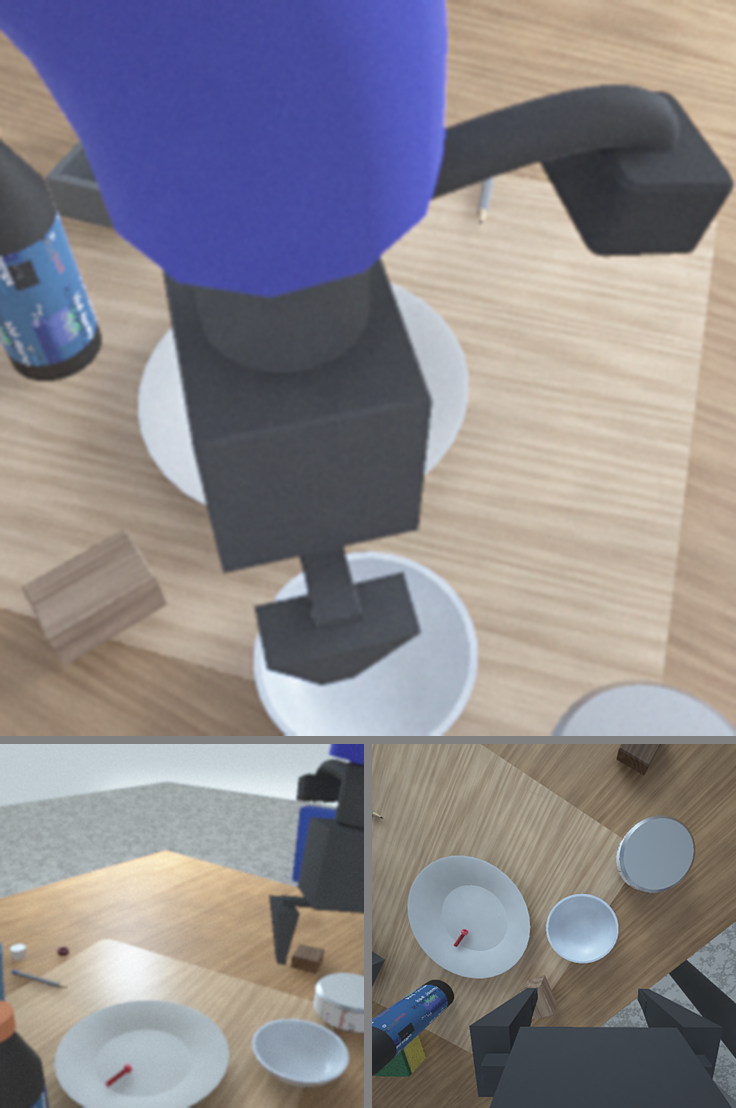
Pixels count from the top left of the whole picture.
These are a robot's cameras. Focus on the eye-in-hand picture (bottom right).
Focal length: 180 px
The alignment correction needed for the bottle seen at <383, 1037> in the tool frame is 234 mm left and 92 mm down.
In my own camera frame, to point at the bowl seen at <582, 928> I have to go up.
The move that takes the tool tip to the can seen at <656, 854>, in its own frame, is 82 mm right, 116 mm up and 89 mm forward.
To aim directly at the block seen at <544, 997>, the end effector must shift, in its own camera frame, down.
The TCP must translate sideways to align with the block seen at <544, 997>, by 56 mm left.
